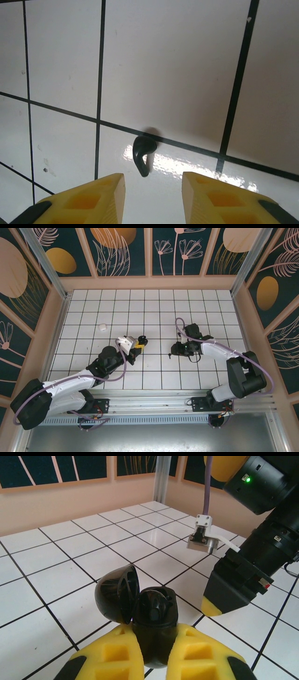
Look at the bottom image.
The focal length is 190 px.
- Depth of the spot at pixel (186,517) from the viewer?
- 70.9 cm
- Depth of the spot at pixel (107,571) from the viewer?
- 40.8 cm
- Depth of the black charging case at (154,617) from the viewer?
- 7.7 cm
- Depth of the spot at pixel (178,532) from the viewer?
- 59.6 cm
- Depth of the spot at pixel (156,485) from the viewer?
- 81.8 cm
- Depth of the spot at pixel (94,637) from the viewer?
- 28.0 cm
